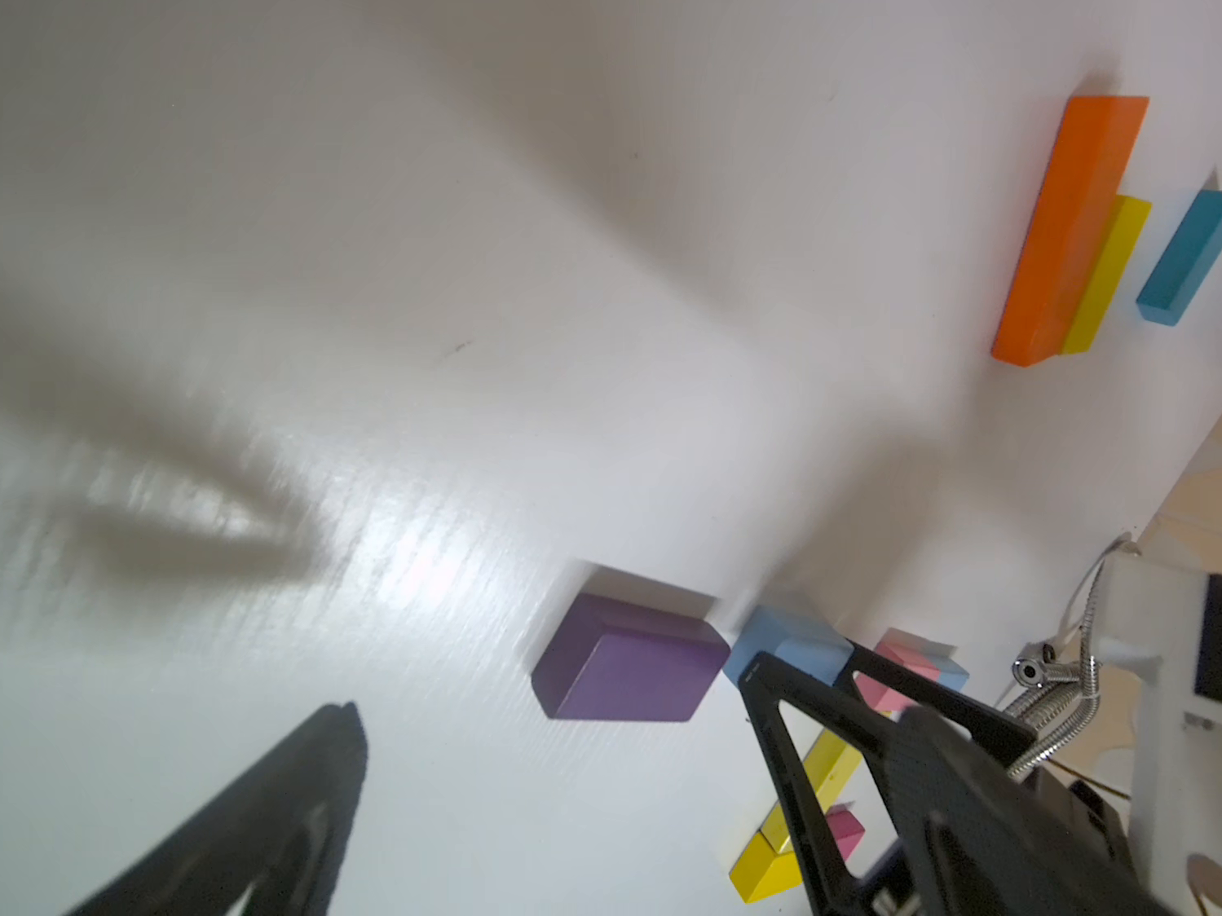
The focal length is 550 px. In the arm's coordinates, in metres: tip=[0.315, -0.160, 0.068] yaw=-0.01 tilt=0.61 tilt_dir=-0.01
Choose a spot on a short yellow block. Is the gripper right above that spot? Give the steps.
Short yellow block: at (1131, 211)
Where the gripper would land: (506, 561)
Error right in the image ≈ 0.259 m
Error up in the image ≈ 0.062 m
Image right, in the arm's axes = (cos(yaw), sin(yaw)) = (cos(-0.01), sin(-0.01)) = (1.000, -0.010)
Image up, in the arm's axes = (-sin(yaw), cos(yaw)) = (0.010, 1.000)
Move = error right × image right + error up × image up = 0.259 × (1.000, -0.010) + 0.062 × (0.010, 1.000) = (0.260, 0.059) m
Goal = tip + move = (0.315, -0.160) + (0.260, 0.059) = (0.575, -0.101) m
Length of the move = √(0.260² + 0.059²) = 0.267 m
Lined up (within 0.02 m)? 0.267 ≥ 0.02, so no
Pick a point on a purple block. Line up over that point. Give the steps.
Purple block: at (632, 662)
Where the gripper would land: (506, 561)
Error right in the image ≈ 0.026 m
Error up in the image ≈ -0.036 m
Image right, in the arm's axes = (cos(yaw), sin(yaw)) = (cos(-0.01), sin(-0.01)) = (1.000, -0.010)
Image up, in the arm's axes = (-sin(yaw), cos(yaw)) = (0.010, 1.000)
Move = error right × image right + error up × image up = 0.026 × (1.000, -0.010) + (-0.036) × (0.010, 1.000) = (0.026, -0.036) m
Goal = tip + move = (0.315, -0.160) + (0.026, -0.036) = (0.341, -0.196) m
Length of the move = √(0.026² + (-0.036)²) = 0.044 m
Lined up before moving (within 0.02 m)? 0.044 ≥ 0.02, so no
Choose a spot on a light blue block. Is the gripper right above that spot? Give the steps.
Light blue block: at (1208, 225)
Where the gripper would land: (506, 561)
Error right in the image ≈ 0.375 m
Error up in the image ≈ 0.048 m
Image right, in the arm's axes = (cos(yaw), sin(yaw)) = (cos(-0.01), sin(-0.01)) = (1.000, -0.010)
Image up, in the arm's axes = (-sin(yaw), cos(yaw)) = (0.010, 1.000)
Move = error right × image right + error up × image up = 0.375 × (1.000, -0.010) + 0.048 × (0.010, 1.000) = (0.375, 0.044) m
Goal = tip + move = (0.315, -0.160) + (0.375, 0.044) = (0.690, -0.116) m
Length of the move = √(0.375² + 0.044²) = 0.378 m
Lined up (within 0.02 m)? 0.378 ≥ 0.02, so no
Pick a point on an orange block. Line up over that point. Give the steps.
Orange block: at (1099, 126)
Where the gripper would land: (506, 561)
Error right in the image ≈ 0.211 m
Error up in the image ≈ 0.089 m
Image right, in the arm's axes = (cos(yaw), sin(yaw)) = (cos(-0.01), sin(-0.01)) = (1.000, -0.010)
Image up, in the arm's axes = (-sin(yaw), cos(yaw)) = (0.010, 1.000)
Move = error right × image right + error up × image up = 0.211 × (1.000, -0.010) + 0.089 × (0.010, 1.000) = (0.212, 0.087) m
Goal = tip + move = (0.315, -0.160) + (0.212, 0.087) = (0.527, -0.073) m
Length of the move = √(0.212² + 0.087²) = 0.229 m
Lined up before moving (within 0.02 m)? 0.229 ≥ 0.02, so no
